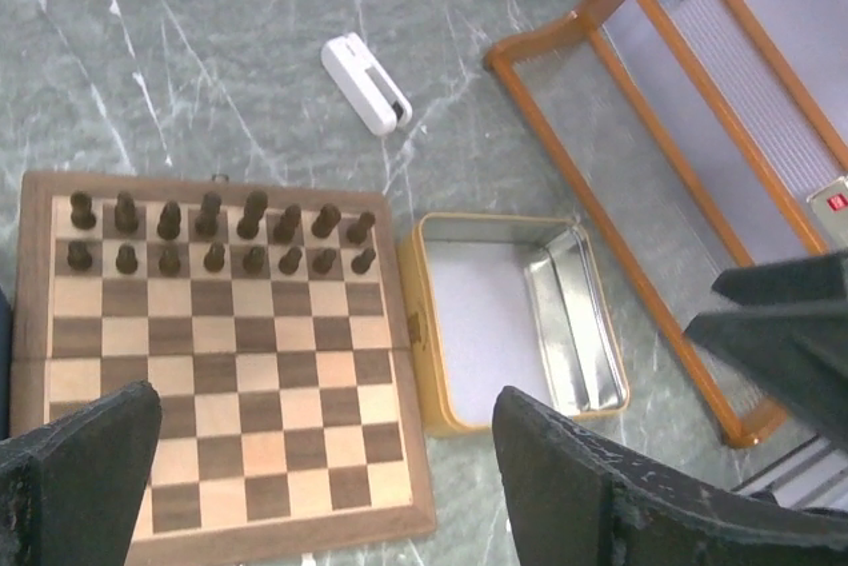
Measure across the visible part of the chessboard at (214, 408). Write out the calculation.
Actual span ≈ 28.6 cm
Opposite edges: (182, 180), (236, 564)
Span in the image = √((236 - 182)² + (564 - 180)²) = 388 px
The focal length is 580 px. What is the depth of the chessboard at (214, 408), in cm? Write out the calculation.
Distance = focal length × actual span / span in the image = 580 × 28.6 / 388 = 42.8 cm
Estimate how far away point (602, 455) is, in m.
0.095
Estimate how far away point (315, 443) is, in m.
0.424
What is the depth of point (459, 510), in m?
0.473
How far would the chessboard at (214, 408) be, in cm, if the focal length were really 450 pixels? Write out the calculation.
Distance = focal length × actual span / span in the image = 450 × 28.6 / 388 = 33.2 cm
